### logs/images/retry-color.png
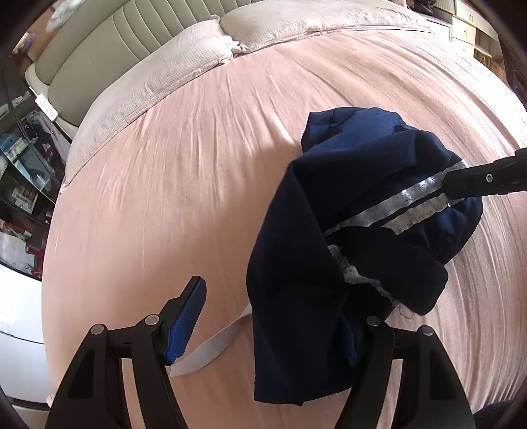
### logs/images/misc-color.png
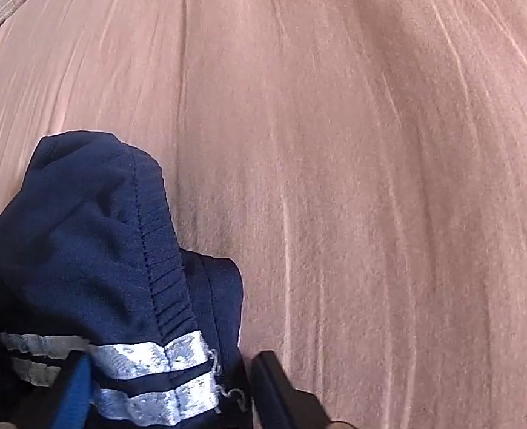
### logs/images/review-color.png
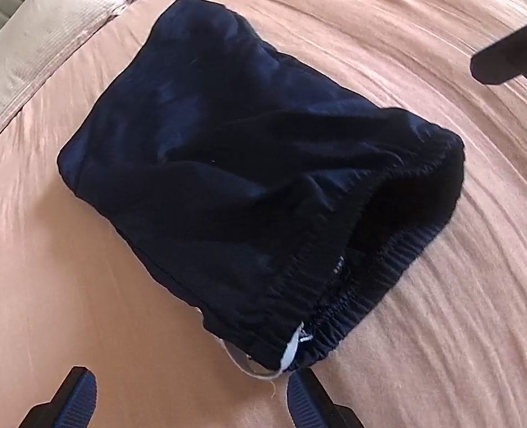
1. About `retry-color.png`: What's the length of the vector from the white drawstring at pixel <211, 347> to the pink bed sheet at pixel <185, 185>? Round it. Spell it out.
Sixteen centimetres.
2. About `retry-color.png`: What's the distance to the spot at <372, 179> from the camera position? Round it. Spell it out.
Eight centimetres.
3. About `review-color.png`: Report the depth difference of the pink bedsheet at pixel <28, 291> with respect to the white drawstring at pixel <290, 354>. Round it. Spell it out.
Eleven centimetres.
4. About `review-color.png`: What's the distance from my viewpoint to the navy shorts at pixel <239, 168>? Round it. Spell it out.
Sixteen centimetres.
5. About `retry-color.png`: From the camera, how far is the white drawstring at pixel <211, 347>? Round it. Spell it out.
Fourteen centimetres.
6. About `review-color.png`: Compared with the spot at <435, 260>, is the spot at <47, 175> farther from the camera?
Yes.
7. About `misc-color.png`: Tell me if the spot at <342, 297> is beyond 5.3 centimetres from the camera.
Yes.
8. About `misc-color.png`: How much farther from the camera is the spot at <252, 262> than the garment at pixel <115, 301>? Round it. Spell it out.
Four centimetres.
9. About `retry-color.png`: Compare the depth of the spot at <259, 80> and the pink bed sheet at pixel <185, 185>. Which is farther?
The spot at <259, 80>.
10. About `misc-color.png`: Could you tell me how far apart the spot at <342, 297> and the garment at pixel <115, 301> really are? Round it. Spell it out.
Seven centimetres.
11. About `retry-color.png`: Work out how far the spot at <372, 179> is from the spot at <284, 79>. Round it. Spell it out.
Twenty-five centimetres.
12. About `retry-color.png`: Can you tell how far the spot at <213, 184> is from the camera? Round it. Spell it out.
Twenty centimetres.
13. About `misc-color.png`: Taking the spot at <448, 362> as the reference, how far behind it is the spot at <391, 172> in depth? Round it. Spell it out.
Three centimetres.
